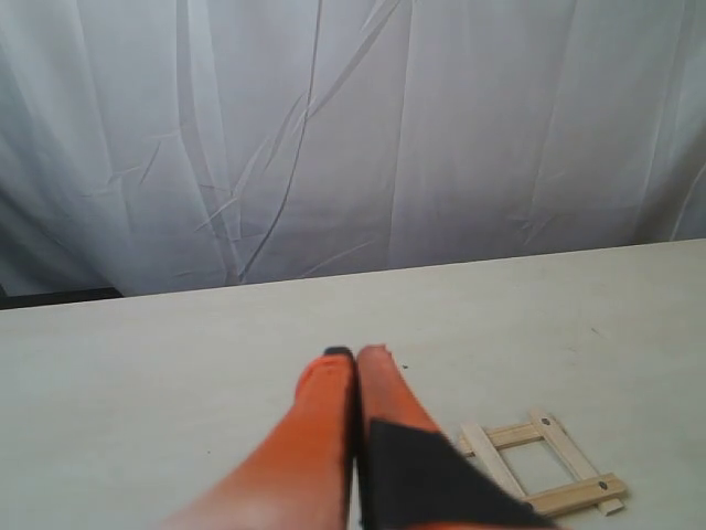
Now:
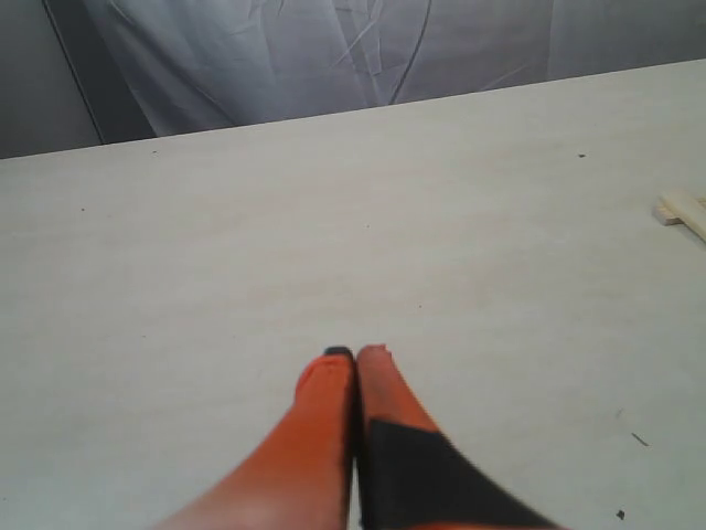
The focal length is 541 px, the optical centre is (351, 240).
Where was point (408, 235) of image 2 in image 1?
hidden
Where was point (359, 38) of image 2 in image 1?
[220, 210]
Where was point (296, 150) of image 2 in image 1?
[144, 342]
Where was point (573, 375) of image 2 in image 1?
out of view
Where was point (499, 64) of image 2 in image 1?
[347, 239]
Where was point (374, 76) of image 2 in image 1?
[233, 242]
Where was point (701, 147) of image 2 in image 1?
[496, 364]
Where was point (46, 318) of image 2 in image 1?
out of view
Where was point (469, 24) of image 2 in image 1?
[322, 207]
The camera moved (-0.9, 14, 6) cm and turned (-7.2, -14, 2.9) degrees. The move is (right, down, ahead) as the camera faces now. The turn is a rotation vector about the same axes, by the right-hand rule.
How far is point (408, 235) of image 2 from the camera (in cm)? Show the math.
In image 1: hidden, so can't triangulate
Estimated depth ≈ 44.3 cm
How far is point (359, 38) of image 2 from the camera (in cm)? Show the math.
In image 1: (220, 210)
Lens distortion: small
Without the rotation = (220, 210) rotated by (7.2, 14, -2.9) degrees = (351, 146)
Shift in y = 146 - 38 = 108 px
Pixels from centre = 146 - 240 = -94 px
Depth = (focal length × move down - pixels from centre × move ahead) / shift = (541 × 14 - (-94) × 6) / 108 = (7574 - (-564)) / 108 = 8138 / 108 = 75.4 cm
